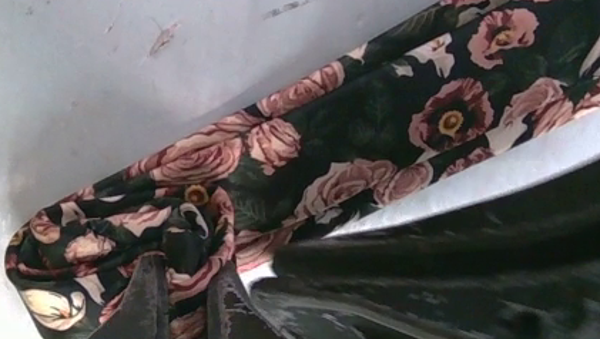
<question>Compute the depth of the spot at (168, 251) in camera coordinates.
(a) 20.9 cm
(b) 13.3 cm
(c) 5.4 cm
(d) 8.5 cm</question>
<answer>b</answer>
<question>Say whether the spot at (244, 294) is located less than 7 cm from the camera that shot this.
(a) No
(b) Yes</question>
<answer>a</answer>
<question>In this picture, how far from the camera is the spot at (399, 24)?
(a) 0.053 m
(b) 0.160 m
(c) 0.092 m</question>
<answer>b</answer>
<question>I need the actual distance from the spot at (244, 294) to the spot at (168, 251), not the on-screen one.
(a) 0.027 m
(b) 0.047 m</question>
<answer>a</answer>
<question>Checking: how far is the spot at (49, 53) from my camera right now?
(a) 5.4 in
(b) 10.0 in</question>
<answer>a</answer>
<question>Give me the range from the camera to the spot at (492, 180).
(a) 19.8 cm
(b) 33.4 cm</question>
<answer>a</answer>
